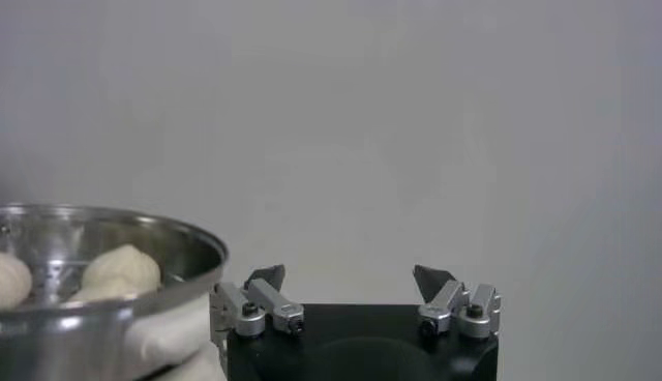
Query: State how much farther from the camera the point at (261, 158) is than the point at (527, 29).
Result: 0.143 m.
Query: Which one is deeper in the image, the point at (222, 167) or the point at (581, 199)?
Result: The point at (222, 167).
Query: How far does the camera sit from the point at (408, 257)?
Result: 0.520 m.
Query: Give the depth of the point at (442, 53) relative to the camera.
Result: 0.499 m.
